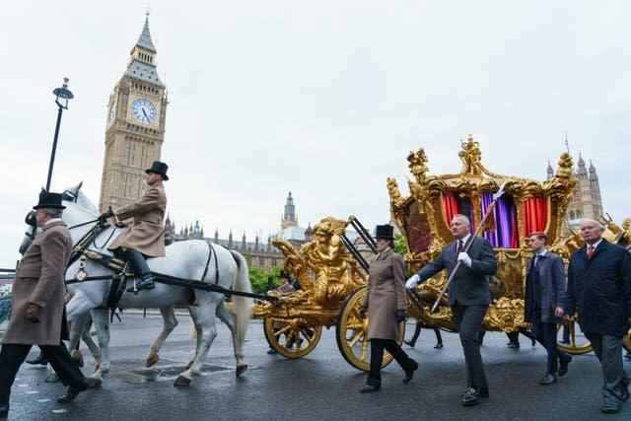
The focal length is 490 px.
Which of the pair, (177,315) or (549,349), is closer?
(549,349)

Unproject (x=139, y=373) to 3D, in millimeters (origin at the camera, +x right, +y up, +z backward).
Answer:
(-2162, -1999, -6000)

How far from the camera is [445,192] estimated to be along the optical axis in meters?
7.46

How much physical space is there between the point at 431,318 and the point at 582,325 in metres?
2.26

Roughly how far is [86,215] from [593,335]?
567 centimetres

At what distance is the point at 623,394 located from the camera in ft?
14.2

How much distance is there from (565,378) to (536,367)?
3.33 ft

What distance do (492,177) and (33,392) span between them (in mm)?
6682

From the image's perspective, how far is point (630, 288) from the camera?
168 inches

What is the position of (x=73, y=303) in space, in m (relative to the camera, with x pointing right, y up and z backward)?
(-2.54, -0.97, -5.13)

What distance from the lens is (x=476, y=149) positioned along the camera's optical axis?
7961mm

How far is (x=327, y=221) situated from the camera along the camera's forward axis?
706 cm

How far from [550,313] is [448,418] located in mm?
2360

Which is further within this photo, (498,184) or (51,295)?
(498,184)

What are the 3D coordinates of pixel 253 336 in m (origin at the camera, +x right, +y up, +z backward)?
(-1.62, -3.31, -12.81)

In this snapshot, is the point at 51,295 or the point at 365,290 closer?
the point at 51,295

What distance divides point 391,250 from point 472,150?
336cm

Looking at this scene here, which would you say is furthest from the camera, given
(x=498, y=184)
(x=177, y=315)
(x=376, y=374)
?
(x=177, y=315)

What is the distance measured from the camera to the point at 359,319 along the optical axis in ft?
21.2

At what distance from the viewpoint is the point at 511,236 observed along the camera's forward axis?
7.66 meters

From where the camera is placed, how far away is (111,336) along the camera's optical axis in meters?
11.5

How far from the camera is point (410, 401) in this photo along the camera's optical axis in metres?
4.62

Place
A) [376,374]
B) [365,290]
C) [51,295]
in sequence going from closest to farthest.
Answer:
[51,295]
[376,374]
[365,290]
